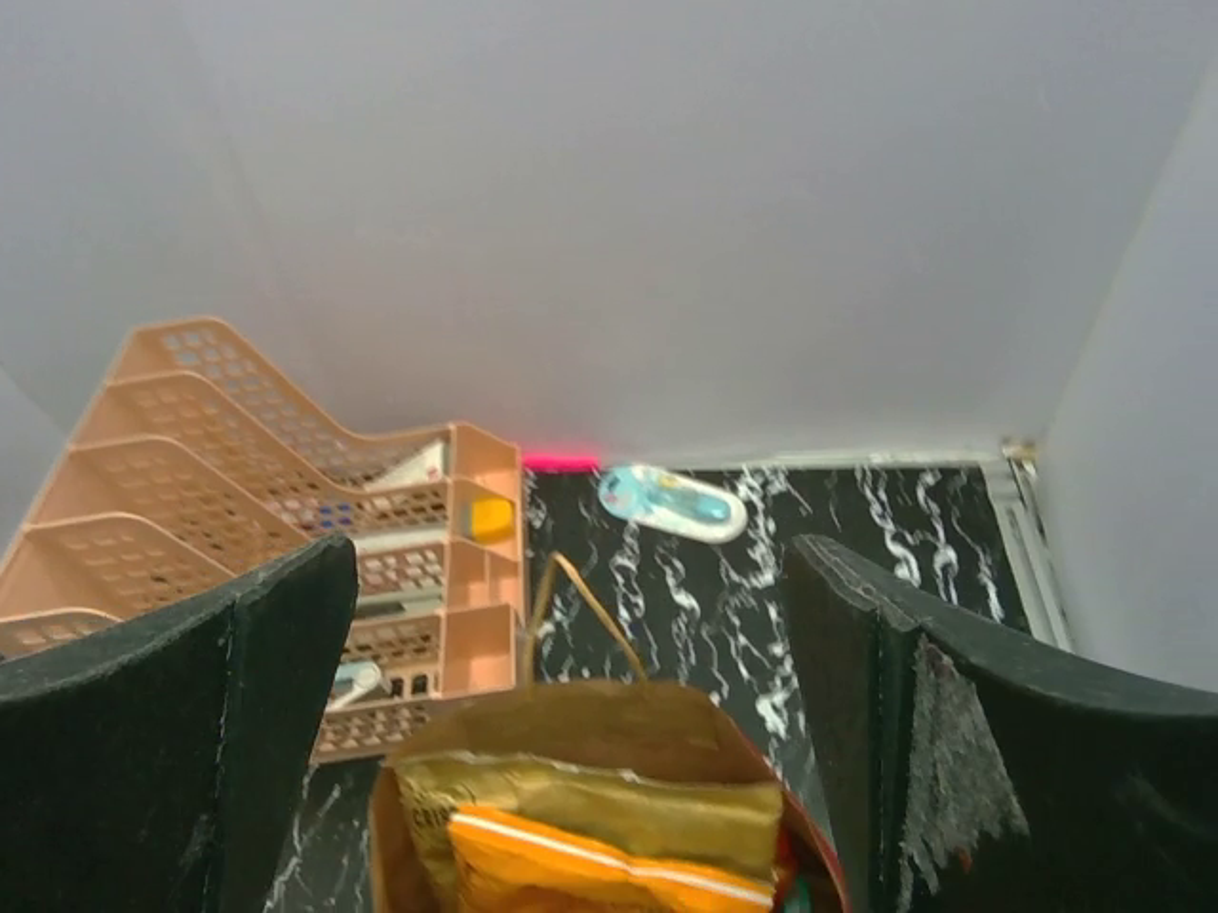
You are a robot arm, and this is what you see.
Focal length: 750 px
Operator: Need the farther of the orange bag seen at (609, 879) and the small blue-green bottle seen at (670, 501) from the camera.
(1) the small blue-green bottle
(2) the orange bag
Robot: 1
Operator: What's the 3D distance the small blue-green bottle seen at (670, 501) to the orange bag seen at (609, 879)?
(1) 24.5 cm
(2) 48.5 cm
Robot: 2
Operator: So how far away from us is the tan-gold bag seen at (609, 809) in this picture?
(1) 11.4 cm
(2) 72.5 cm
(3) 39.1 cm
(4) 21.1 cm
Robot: 3
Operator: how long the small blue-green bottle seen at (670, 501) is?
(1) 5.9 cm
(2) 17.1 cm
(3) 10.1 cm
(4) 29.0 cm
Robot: 2
